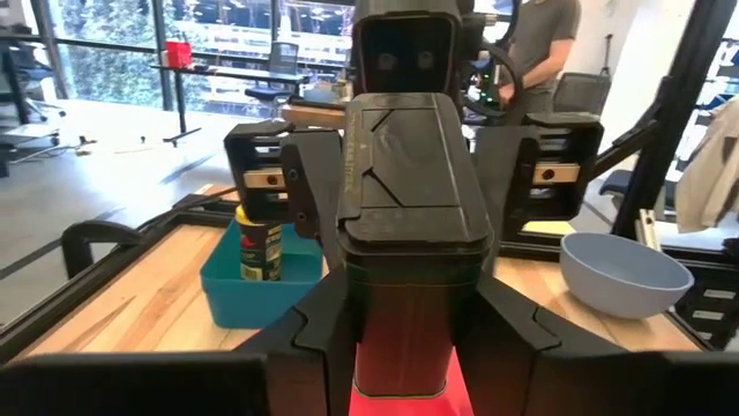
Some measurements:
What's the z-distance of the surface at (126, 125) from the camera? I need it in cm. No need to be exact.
424
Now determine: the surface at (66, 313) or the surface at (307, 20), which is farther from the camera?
surface at (307, 20)
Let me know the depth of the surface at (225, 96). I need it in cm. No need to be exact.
430
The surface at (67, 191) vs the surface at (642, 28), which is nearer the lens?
surface at (67, 191)
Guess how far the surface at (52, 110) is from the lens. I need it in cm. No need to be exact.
407
